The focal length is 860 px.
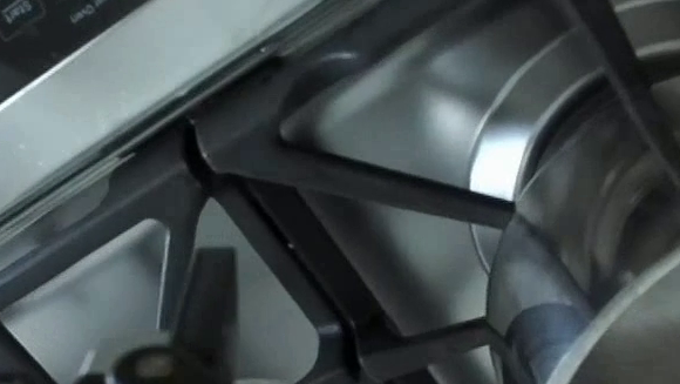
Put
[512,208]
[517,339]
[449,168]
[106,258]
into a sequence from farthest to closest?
[449,168]
[106,258]
[512,208]
[517,339]

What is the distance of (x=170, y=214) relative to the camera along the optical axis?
29.0 cm

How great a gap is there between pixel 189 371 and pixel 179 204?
180 mm

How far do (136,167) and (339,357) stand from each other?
0.341 feet

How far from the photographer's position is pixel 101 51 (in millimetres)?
290

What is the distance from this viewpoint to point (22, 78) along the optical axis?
11.82 inches

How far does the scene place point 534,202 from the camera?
275mm

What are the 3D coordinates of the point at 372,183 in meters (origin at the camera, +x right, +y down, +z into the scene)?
(0.010, -0.003, 0.284)

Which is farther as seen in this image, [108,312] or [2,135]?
[108,312]

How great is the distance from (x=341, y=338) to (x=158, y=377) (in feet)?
0.729

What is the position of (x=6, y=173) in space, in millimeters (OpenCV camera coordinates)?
(-119, -7, 302)

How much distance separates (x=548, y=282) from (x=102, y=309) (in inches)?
7.03

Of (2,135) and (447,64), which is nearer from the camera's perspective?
(2,135)

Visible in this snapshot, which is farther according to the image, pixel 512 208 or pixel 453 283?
pixel 453 283

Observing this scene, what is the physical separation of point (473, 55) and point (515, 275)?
11.1 centimetres

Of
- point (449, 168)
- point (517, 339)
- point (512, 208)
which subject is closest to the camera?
point (517, 339)

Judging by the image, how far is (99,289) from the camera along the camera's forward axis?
1.095 feet

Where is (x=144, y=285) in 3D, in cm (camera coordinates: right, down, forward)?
(-7.6, 3.7, 33.2)

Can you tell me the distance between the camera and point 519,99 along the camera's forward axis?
0.349m

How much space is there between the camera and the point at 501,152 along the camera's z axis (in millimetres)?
357

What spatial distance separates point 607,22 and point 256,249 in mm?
147

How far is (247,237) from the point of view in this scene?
32.2 cm

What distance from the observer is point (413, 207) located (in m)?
0.287
